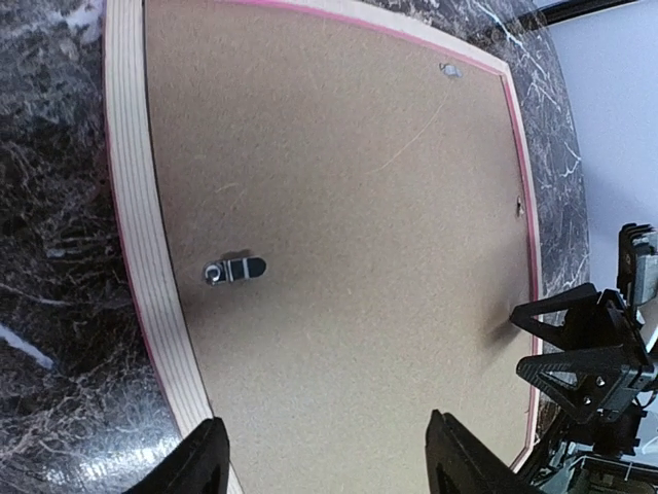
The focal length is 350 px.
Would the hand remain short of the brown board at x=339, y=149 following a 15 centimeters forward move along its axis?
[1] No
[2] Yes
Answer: [1]
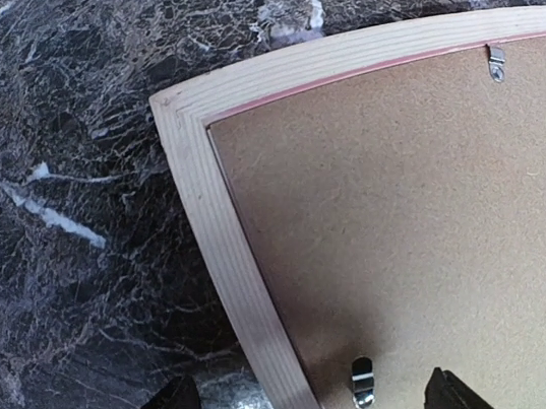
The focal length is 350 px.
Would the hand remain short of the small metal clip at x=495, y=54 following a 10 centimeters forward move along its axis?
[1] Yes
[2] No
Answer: [2]
